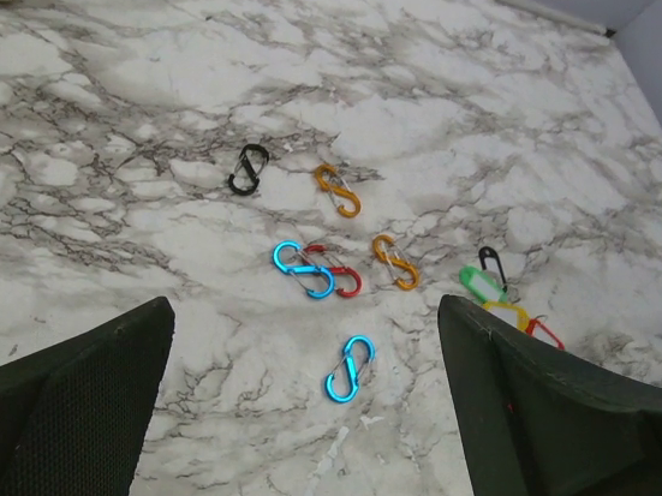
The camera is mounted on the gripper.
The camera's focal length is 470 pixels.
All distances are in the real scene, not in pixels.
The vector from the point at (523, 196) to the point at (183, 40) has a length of 14.5 inches.
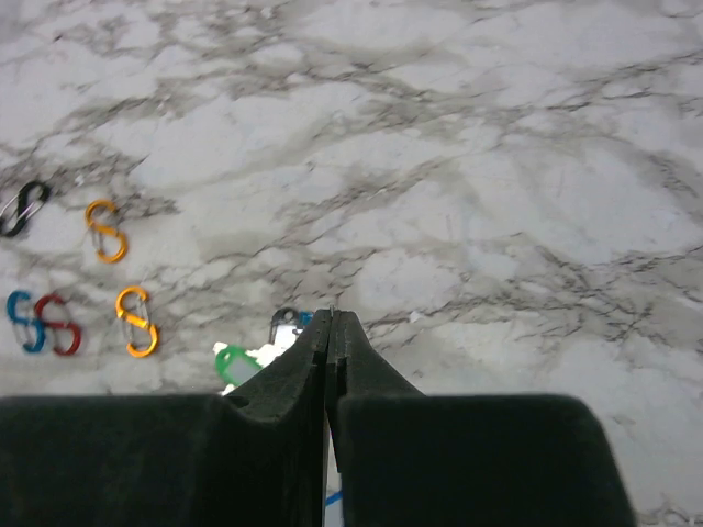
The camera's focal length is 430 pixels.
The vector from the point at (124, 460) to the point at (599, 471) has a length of 1.3 inches.
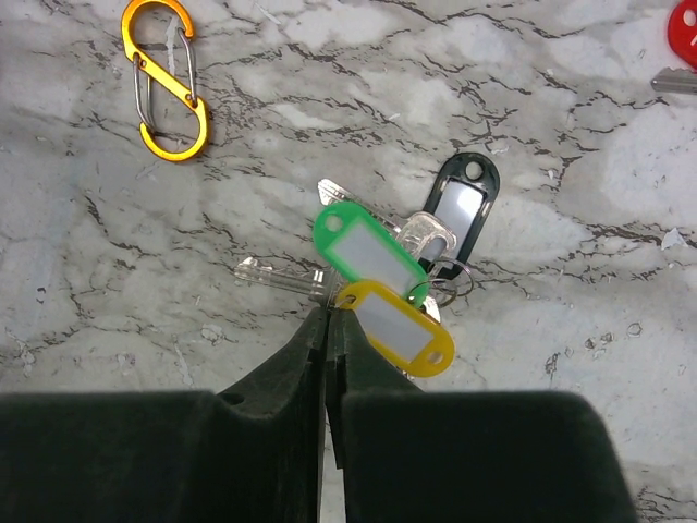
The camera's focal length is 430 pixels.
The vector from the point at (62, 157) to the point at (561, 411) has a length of 6.5 inches.
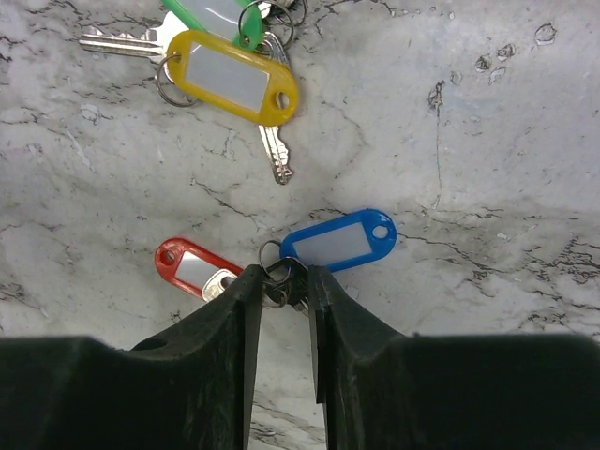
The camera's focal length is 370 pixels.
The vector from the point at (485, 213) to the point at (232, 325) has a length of 4.0 inches.
